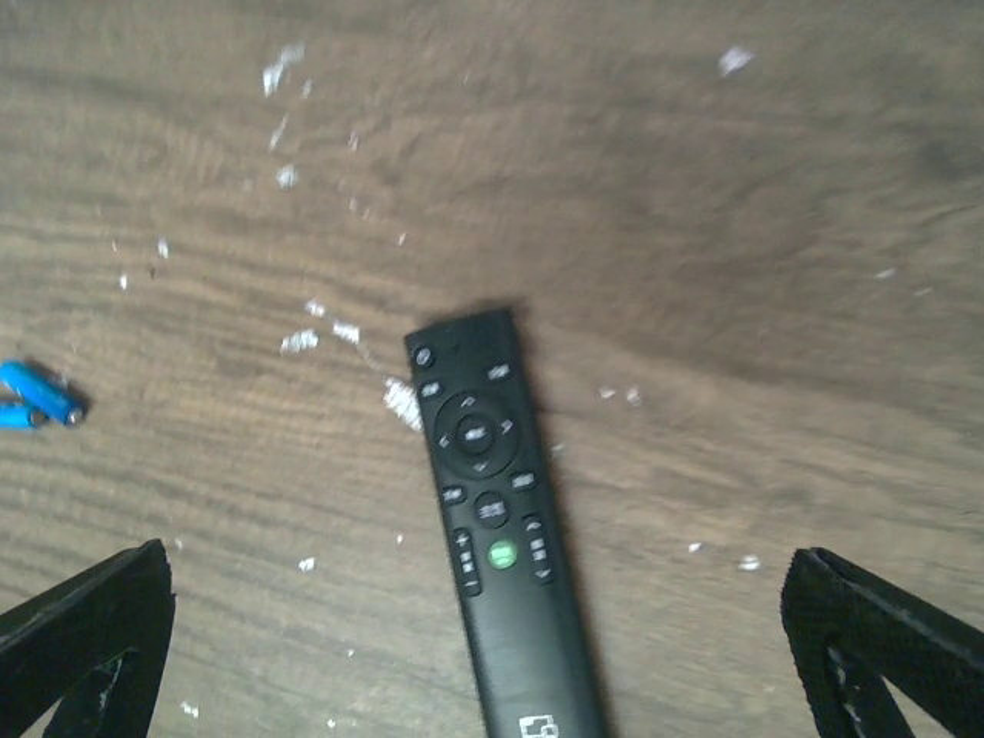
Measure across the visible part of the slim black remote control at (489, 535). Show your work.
True size: about 3.7 cm
Edges: (448, 544), (558, 521)
Size in pixels = sqrt((558 - 448)^2 + (544 - 521)^2) = 112 px
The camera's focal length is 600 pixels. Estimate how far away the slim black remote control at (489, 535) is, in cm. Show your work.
Depth = focal length * true size / size in pixels = 600 * 3.7 / 112 = 19.8 cm
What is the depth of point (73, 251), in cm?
26.3
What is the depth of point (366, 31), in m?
0.236
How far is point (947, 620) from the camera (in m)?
0.067
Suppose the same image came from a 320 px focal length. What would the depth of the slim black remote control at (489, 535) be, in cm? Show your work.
Depth = focal length * true size / size in pixels = 320 * 3.7 / 112 = 10.6 cm
